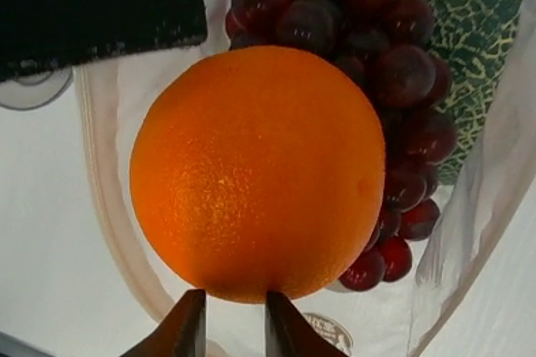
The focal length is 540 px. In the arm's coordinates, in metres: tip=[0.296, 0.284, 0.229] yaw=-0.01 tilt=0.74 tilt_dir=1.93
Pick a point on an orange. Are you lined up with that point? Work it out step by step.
Orange: pixel (255, 172)
Spot straight below the gripper: (233, 304)
Offset right in the picture ≈ 0.010 m
Offset up in the picture ≈ 0.038 m
Picture right, in the arm's axes = (cos(yaw), sin(yaw)) = (cos(-0.01), sin(-0.01)) = (1.000, -0.010)
Picture up, in the arm's axes = (-sin(yaw), cos(yaw)) = (0.010, 1.000)
Move = offset right × picture right + offset up × picture up = 0.010 × (1.000, -0.010) + 0.038 × (0.010, 1.000) = (0.010, 0.038) m
Target = tip + move = (0.296, 0.284) + (0.010, 0.038) = (0.306, 0.322) m
Distance to move = √(0.010² + 0.038²) = 0.039 m
Lined up (within 0.02 m)? 0.039 ≥ 0.02, so no
